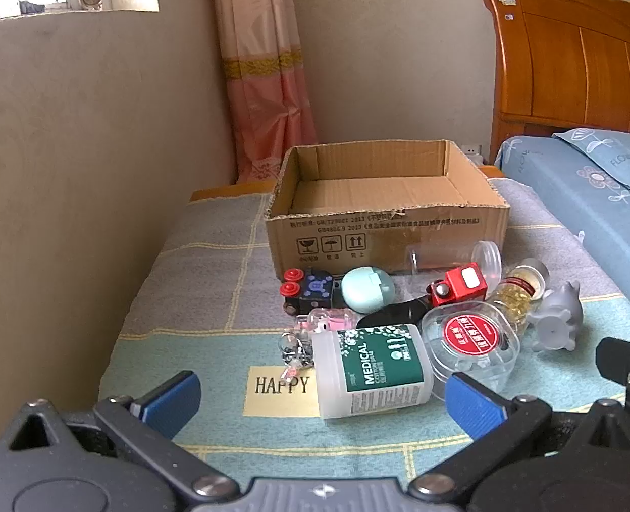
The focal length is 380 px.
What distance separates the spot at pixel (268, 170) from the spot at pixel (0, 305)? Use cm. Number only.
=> 87.4
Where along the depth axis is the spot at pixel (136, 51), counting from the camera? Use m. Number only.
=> 0.512
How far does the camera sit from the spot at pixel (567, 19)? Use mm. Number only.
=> 936
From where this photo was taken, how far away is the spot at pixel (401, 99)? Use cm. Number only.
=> 129.1
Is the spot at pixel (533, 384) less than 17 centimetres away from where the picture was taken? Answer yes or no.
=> No
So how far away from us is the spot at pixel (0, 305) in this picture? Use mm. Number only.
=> 254
